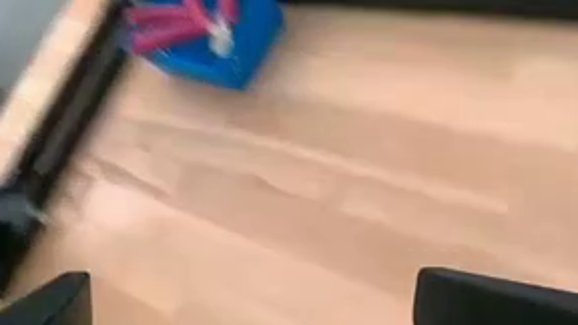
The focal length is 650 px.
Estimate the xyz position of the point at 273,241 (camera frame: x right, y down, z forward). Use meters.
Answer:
(-0.014, 0.067, 0.554)

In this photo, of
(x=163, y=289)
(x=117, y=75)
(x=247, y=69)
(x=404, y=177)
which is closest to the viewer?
(x=404, y=177)

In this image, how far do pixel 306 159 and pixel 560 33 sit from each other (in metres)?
0.218

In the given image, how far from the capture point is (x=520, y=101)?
1.689 feet

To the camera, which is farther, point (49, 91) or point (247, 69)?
point (49, 91)

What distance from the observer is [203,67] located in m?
0.654

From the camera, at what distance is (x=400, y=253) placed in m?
0.497

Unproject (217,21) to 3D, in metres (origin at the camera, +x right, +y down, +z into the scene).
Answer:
(-0.072, -0.140, 0.649)

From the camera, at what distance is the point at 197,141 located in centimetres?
65.1

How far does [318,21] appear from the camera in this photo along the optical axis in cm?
65.2

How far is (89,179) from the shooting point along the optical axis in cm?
70.1

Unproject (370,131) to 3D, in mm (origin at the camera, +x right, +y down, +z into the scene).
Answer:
(65, -25, 562)

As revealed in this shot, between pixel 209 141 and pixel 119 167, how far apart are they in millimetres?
116

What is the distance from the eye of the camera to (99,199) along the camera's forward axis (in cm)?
67.7

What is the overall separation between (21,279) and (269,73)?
346mm

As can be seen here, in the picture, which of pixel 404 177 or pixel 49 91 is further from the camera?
pixel 49 91

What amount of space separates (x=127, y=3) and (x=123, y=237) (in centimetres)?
31.9

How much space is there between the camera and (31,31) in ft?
8.553

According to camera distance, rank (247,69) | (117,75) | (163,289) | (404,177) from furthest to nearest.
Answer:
(117,75) > (247,69) > (163,289) > (404,177)

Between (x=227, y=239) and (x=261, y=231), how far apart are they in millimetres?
34

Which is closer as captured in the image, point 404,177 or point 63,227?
point 404,177

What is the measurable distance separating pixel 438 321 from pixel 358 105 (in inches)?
19.14

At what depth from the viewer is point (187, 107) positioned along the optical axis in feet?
2.237
